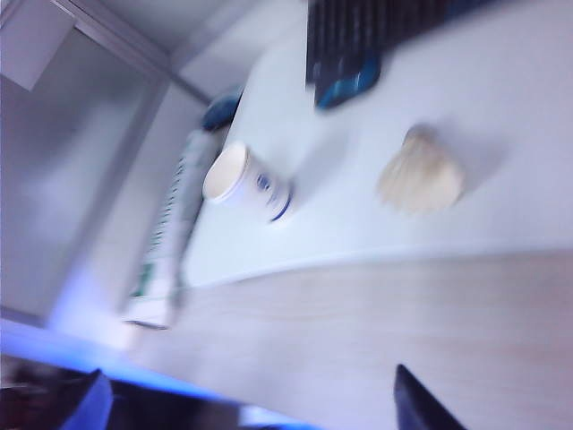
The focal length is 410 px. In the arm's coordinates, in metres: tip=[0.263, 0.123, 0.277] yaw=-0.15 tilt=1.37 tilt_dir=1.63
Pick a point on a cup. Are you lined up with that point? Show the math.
Cup: at (246, 184)
Spot straight below the gripper: below the image
Offset right in the image ~ -0.176 m
Offset up in the image ~ 0.272 m
Image right, in the arm's axes = (cos(yaw), sin(yaw)) = (cos(-0.15), sin(-0.15)) = (0.989, -0.149)
Image up, in the arm's axes = (-sin(yaw), cos(yaw)) = (0.149, 0.989)
Move = offset right * image right + offset up * image up = -0.176 * (0.989, -0.149) + 0.272 * (0.149, 0.989) = (-0.134, 0.295) m
Target = tip + move = (0.263, 0.123) + (-0.134, 0.295) = (0.129, 0.418) m
Length of the move = sqrt((-0.134)**2 + 0.295**2) = 0.324 m
Lined up (within 0.02 m)? 0.324 >= 0.02, so no
